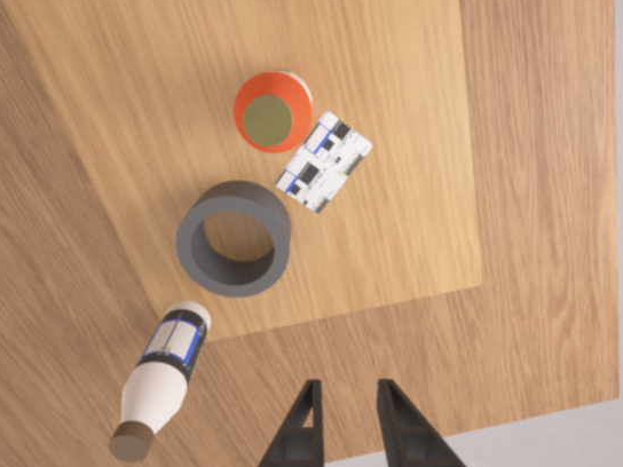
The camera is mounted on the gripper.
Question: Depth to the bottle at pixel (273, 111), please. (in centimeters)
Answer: 22.9 cm.

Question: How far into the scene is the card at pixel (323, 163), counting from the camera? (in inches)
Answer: 14.4 in.

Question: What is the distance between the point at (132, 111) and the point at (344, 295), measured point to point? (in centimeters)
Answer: 27.9 cm.

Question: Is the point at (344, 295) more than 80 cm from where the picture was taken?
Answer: No.

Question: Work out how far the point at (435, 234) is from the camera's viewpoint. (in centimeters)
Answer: 39.8 cm.

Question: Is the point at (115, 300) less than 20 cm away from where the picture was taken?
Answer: No.

